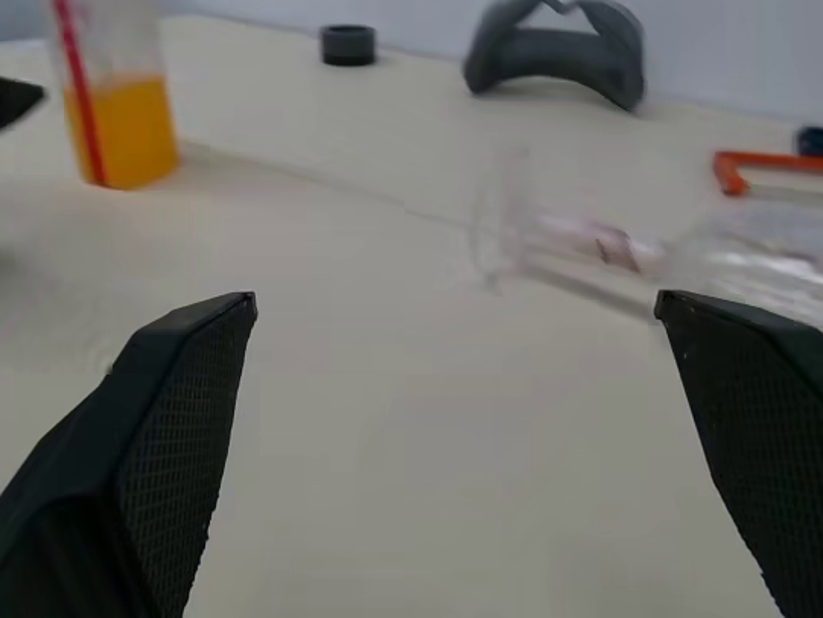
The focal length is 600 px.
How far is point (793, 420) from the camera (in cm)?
6.8
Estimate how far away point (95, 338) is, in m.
0.253
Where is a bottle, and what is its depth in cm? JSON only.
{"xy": [108, 63], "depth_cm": 36.4}
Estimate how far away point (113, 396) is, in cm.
6.3
